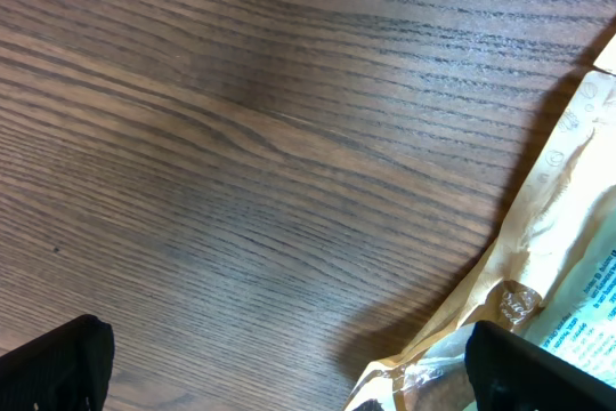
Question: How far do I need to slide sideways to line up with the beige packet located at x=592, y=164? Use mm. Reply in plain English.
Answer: The arm's lateral step to align the jaws with the beige packet located at x=592, y=164 is 107 millimetres right.

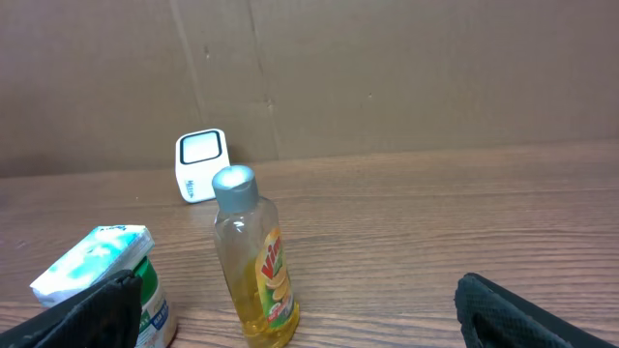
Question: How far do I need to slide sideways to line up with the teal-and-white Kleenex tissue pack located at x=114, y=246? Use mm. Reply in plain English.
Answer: The arm's lateral step to align the jaws with the teal-and-white Kleenex tissue pack located at x=114, y=246 is 157 millimetres left.

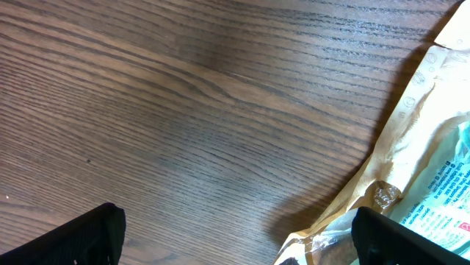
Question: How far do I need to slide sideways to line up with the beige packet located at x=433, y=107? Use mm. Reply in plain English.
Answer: The arm's lateral step to align the jaws with the beige packet located at x=433, y=107 is 107 millimetres right.

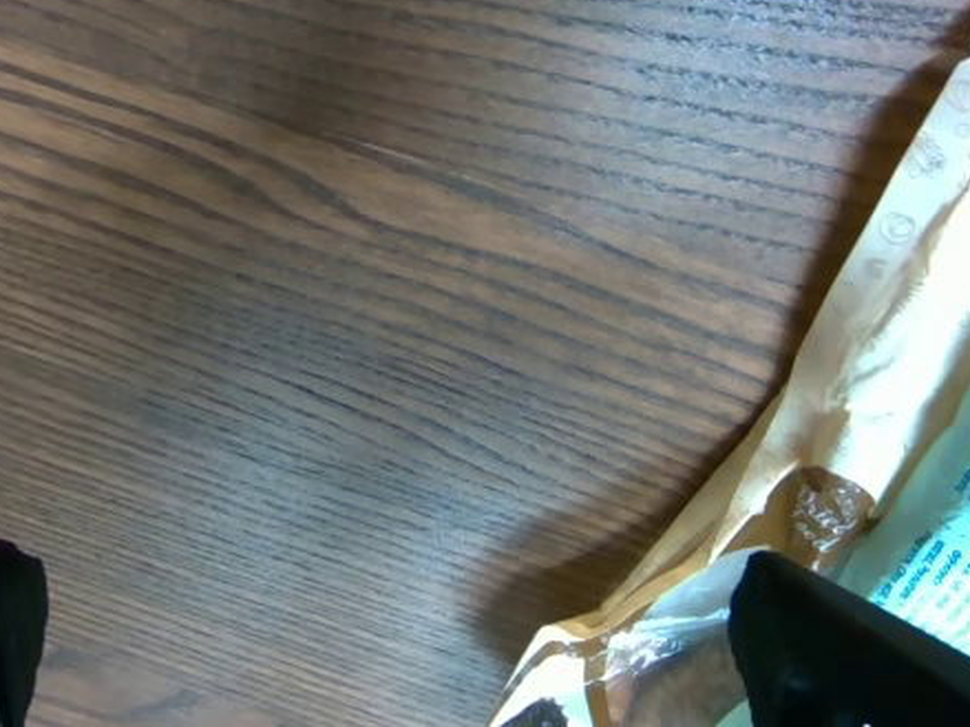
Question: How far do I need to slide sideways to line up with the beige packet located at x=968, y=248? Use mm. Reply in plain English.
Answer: The arm's lateral step to align the jaws with the beige packet located at x=968, y=248 is 100 millimetres right.

